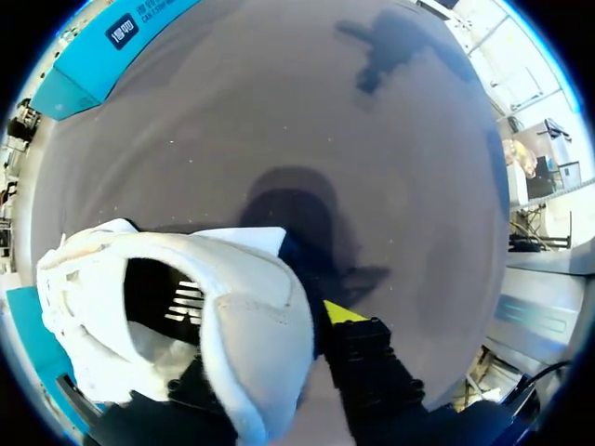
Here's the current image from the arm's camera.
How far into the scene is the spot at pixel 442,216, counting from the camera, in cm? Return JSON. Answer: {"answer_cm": 15.4}
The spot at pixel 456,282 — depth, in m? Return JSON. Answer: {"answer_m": 0.154}
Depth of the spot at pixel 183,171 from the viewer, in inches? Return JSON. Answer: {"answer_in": 5.6}
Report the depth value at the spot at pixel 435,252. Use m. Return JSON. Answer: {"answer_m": 0.153}
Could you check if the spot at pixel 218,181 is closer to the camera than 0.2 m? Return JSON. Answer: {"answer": true}
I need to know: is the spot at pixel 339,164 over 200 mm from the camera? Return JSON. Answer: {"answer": false}
